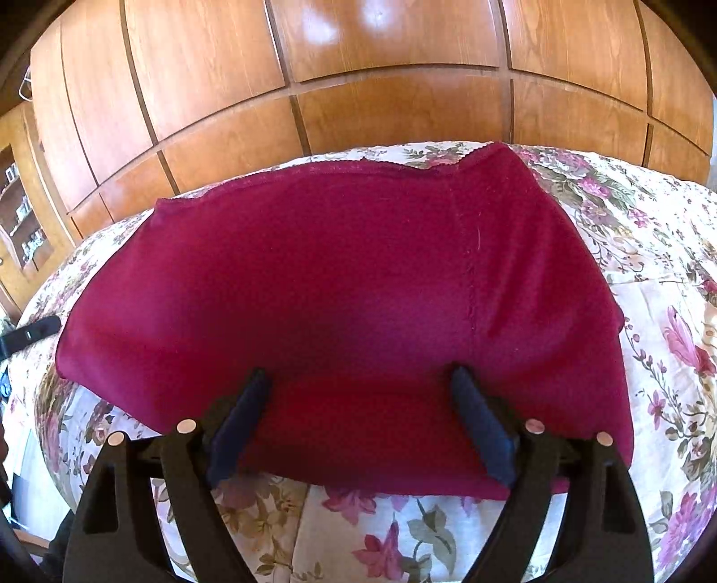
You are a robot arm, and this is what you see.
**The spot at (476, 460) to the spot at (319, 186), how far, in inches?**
Just about 7.6 in.

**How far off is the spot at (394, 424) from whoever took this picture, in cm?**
Approximately 9.6 cm.

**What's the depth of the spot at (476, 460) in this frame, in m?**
About 0.080 m from the camera.

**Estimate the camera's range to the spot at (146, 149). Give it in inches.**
Around 18.4 in.

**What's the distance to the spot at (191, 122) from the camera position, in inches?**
Its depth is about 16.9 in.

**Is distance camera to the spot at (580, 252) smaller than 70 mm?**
No.

